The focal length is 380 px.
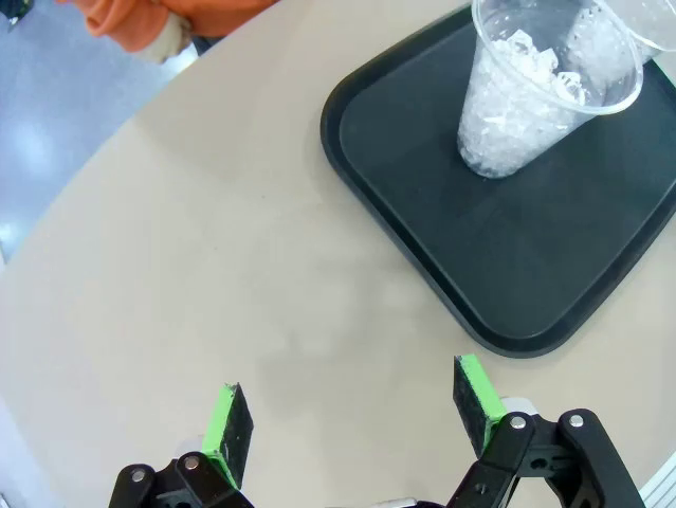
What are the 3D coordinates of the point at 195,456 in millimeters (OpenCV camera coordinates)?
(-40, 55, 90)

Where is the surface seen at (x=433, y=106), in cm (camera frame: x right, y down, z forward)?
(8.0, -12.5, 30.0)

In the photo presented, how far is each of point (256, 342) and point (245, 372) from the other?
27mm

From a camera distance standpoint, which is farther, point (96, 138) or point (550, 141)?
point (96, 138)

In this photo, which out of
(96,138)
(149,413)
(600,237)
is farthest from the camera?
(96,138)

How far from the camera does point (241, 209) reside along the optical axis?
314mm

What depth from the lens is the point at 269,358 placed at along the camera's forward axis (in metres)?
0.299

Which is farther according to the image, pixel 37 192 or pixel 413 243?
pixel 37 192

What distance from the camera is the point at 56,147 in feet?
4.712

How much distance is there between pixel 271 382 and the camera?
0.297 metres

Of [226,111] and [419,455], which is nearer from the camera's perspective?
[419,455]

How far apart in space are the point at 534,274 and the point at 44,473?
1.889 ft

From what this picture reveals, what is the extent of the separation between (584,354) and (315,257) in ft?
0.785

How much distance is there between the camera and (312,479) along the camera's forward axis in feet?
0.931

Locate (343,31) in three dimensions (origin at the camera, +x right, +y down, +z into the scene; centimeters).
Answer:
(0.4, -21.0, 31.8)

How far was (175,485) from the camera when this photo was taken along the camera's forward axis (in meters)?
0.082

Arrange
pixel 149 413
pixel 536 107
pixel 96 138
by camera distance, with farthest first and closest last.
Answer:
pixel 96 138 > pixel 149 413 > pixel 536 107

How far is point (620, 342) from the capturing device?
10.32 inches

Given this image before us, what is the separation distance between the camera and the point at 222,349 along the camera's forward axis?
0.304 meters

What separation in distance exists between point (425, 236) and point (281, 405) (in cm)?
17.9

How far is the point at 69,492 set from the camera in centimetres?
30.3

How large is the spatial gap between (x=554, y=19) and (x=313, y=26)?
23.4 centimetres

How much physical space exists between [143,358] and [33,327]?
0.163 metres
